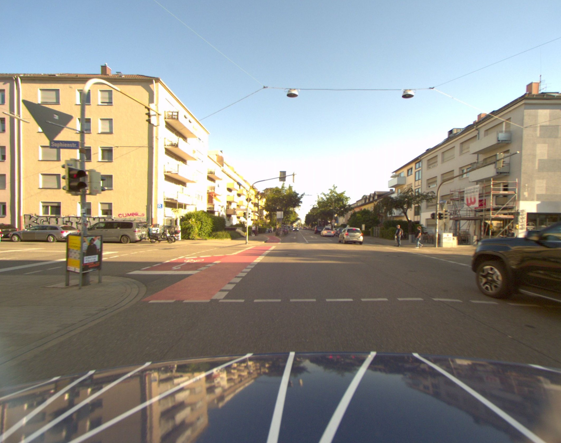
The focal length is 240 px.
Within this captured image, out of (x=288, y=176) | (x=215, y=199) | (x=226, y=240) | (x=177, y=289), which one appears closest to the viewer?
(x=177, y=289)

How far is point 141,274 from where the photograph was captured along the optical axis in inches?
322

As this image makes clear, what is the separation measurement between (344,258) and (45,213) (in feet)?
98.5

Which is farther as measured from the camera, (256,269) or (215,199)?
(215,199)

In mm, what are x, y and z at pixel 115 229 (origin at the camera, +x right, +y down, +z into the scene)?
(-13364, 719, 20174)

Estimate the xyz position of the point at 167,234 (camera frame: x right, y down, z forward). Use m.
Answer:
(-9.25, 1.07, 20.12)

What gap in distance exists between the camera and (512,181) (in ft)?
65.3

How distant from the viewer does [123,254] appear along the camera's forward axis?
13243mm

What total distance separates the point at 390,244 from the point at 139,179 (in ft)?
82.5

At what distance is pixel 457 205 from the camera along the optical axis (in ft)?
77.2

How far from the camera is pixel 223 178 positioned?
42013 millimetres

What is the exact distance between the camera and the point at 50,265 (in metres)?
9.91

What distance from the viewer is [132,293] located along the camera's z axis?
238 inches

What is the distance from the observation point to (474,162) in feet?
76.5

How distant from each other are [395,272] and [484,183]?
2327cm

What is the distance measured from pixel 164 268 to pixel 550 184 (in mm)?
28981

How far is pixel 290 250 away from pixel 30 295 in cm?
1195

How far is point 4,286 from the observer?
258 inches

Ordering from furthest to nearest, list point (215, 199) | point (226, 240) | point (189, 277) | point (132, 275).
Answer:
point (215, 199) > point (226, 240) > point (132, 275) > point (189, 277)

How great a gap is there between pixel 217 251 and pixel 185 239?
34.9 ft

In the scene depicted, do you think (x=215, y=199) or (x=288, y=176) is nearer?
(x=288, y=176)

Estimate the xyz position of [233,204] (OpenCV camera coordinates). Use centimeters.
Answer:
(-1047, -364, 5474)

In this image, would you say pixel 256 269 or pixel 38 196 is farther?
pixel 38 196
